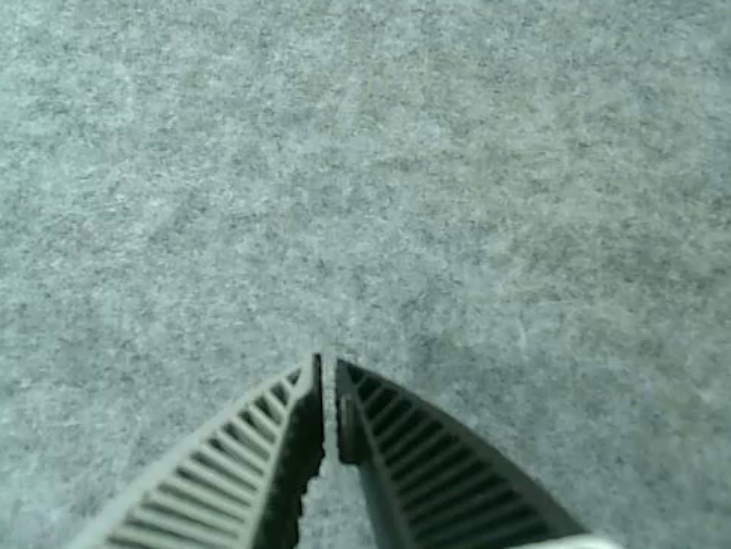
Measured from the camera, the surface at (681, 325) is 7.1in away.
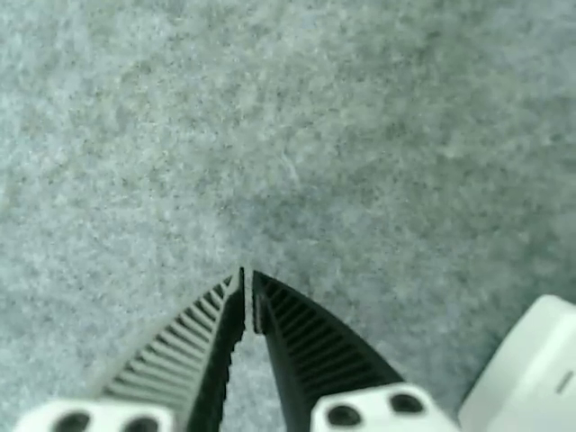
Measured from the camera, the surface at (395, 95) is 6.2in away.
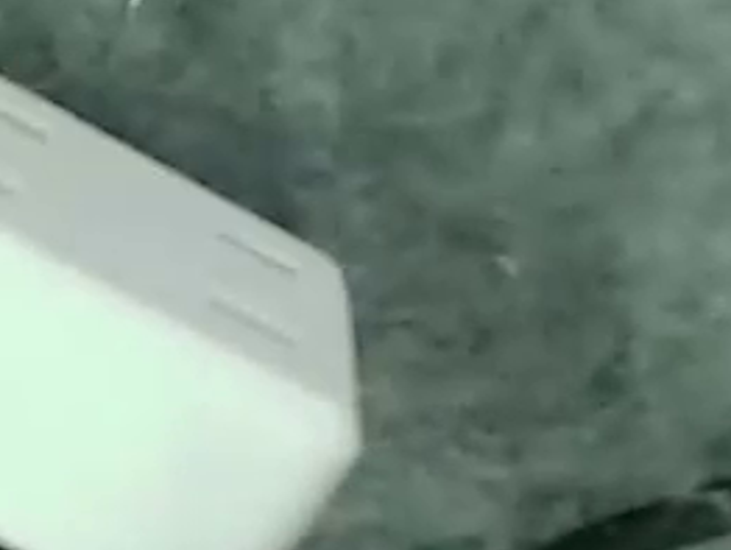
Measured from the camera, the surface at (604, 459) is 5.7in away.
